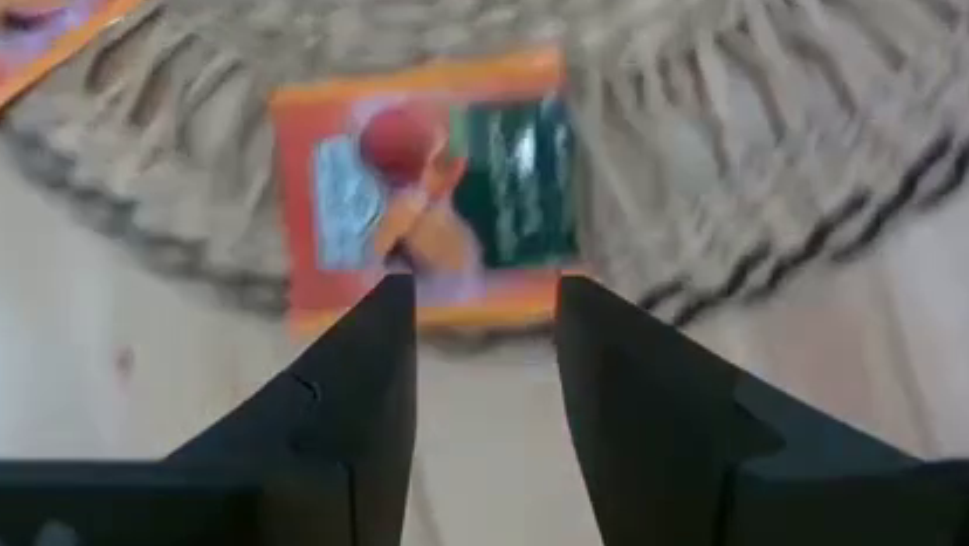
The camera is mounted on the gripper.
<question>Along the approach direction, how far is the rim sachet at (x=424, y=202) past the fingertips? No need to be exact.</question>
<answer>8cm</answer>
